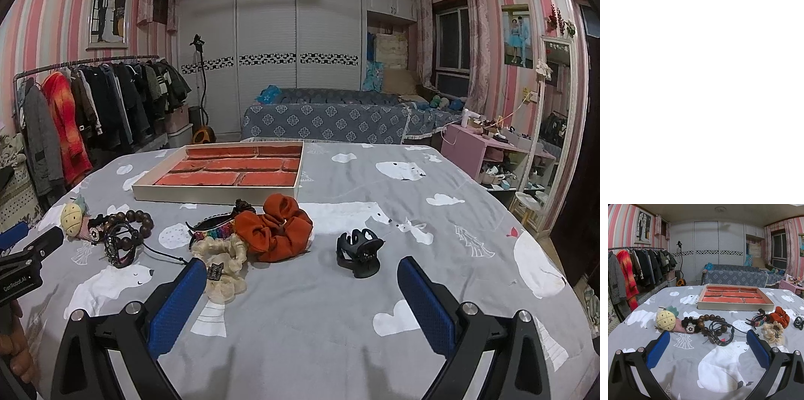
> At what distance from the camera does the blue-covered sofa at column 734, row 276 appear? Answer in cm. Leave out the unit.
159.6
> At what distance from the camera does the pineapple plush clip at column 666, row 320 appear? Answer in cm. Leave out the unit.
23.9
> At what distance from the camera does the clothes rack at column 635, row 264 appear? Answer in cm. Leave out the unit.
99.7
